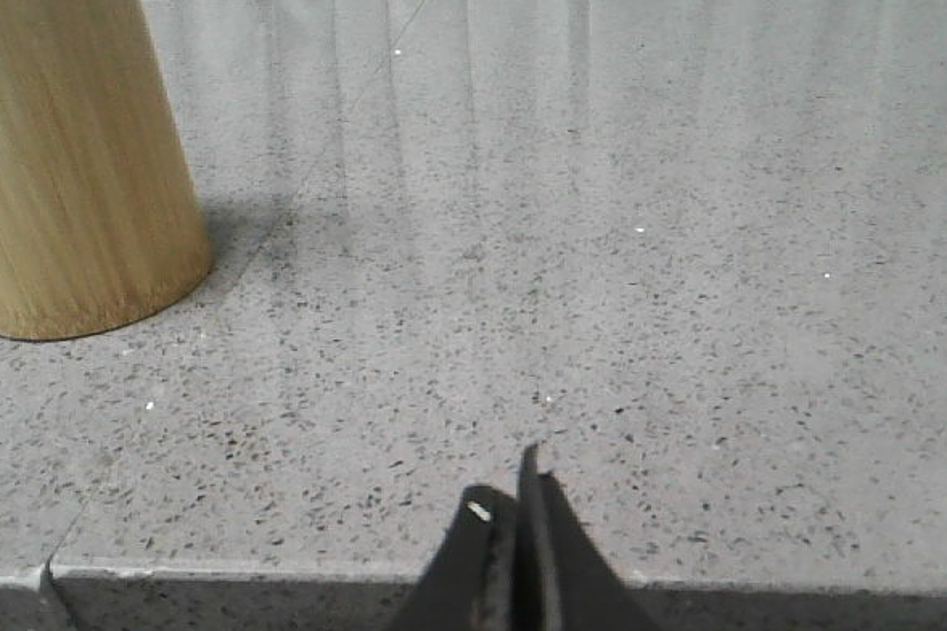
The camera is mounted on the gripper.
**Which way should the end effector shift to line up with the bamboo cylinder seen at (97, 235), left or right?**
left

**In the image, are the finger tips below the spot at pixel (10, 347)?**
yes

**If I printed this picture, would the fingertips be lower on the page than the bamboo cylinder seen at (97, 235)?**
yes

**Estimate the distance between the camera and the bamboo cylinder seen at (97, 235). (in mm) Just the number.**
250

